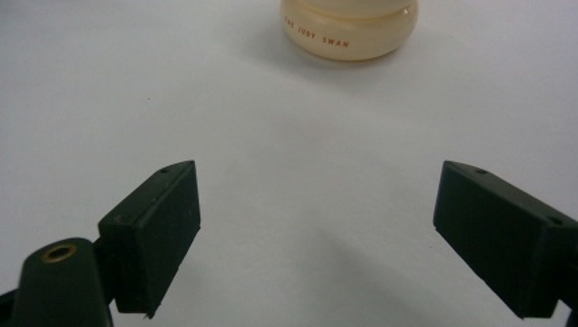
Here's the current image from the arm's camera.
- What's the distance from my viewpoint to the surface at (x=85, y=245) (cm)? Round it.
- 6 centimeters
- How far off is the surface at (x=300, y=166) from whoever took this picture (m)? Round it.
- 0.17 meters
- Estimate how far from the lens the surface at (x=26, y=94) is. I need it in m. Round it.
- 0.21 meters
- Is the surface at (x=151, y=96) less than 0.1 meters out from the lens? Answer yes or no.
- No
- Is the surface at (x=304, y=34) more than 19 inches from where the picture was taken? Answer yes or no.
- No
